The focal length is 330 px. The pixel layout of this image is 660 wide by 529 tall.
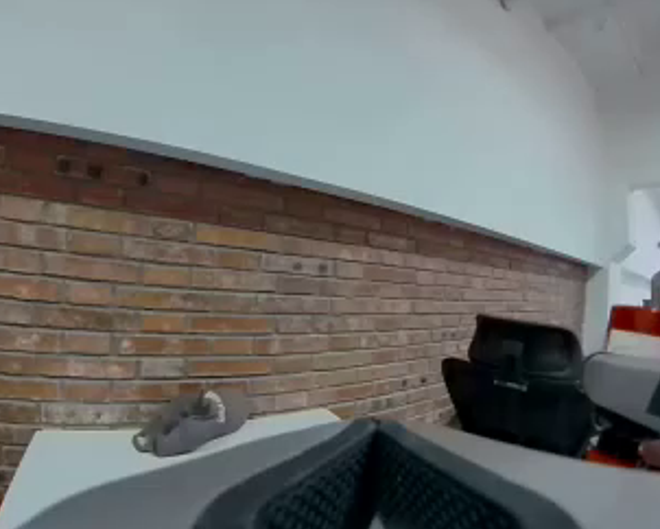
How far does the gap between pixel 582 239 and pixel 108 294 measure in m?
2.592

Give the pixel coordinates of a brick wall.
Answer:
[3,267]

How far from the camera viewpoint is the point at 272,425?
2.900ft

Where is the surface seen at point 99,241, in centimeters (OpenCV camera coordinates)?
(-55.6, -5.2, 72.5)

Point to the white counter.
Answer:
(88, 464)

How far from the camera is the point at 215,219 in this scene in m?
0.868

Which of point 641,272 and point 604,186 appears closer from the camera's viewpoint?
point 604,186

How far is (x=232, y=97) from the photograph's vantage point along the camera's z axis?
73.9cm

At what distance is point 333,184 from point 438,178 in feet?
1.447

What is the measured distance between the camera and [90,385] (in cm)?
70.5

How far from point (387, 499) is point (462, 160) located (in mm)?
1291

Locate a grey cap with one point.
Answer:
(189, 422)

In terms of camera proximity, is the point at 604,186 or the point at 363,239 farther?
the point at 604,186

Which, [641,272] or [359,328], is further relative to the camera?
[641,272]

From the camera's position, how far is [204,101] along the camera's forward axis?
70.6cm

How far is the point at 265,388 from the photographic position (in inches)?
36.78

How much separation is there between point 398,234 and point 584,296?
7.180 ft

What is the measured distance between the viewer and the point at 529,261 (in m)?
1.728

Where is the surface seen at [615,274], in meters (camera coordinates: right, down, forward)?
(2.423, 0.097, 2.212)

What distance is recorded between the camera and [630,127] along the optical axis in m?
2.118

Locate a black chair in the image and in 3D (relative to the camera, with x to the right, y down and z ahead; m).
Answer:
(521, 381), at (0.509, 0.322, 0.773)
